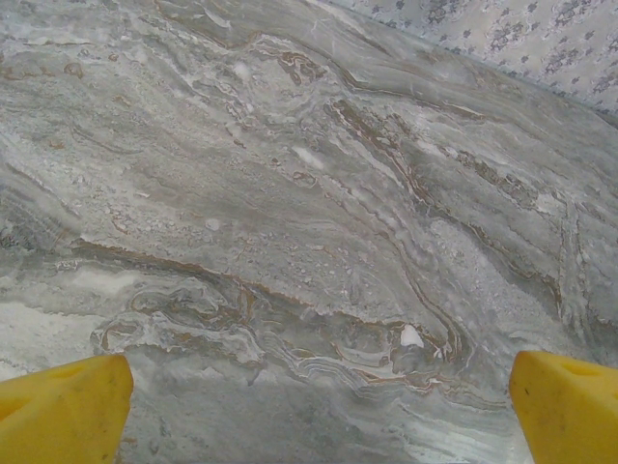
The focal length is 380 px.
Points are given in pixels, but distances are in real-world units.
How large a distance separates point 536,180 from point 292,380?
408 mm

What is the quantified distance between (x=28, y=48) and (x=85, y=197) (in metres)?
0.139

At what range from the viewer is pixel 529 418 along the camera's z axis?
8.6 cm

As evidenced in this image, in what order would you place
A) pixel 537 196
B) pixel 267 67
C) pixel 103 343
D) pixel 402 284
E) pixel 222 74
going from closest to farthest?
pixel 103 343, pixel 402 284, pixel 222 74, pixel 267 67, pixel 537 196

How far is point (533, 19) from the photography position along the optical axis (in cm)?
53.9

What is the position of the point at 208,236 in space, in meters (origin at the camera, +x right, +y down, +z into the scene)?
(-0.078, 0.003, 0.278)

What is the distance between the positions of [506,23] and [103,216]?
0.586 m

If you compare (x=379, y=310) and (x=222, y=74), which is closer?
(x=379, y=310)

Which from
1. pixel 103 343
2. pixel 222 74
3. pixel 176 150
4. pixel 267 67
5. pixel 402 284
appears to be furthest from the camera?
pixel 267 67

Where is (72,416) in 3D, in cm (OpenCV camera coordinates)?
(-4.7, 3.6, 7.3)

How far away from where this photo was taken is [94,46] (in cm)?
31.4

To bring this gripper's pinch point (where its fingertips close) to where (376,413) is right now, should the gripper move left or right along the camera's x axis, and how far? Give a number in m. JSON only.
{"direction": "right", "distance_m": 0.043}

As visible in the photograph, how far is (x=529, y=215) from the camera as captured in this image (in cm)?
44.0

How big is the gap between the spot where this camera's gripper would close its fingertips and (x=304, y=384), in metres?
0.178

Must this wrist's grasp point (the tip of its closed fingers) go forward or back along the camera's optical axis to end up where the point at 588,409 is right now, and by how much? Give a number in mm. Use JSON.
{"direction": "back", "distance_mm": 25}

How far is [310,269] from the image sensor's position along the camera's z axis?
0.299 meters

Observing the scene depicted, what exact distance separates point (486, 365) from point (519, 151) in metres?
0.307

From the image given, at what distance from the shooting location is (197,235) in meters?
0.276

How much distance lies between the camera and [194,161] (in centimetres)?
30.2

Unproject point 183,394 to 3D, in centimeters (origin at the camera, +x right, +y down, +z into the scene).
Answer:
(-7.8, 9.8, 22.7)

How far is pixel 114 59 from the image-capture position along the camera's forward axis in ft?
1.040

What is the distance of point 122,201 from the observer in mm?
265

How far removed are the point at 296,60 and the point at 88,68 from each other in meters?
0.200

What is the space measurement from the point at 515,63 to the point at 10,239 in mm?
686

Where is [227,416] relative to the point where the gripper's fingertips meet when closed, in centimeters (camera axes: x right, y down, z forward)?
(-5.4, 7.8, 13.8)

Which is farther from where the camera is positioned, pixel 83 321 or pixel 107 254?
pixel 107 254

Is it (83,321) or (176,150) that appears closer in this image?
(83,321)
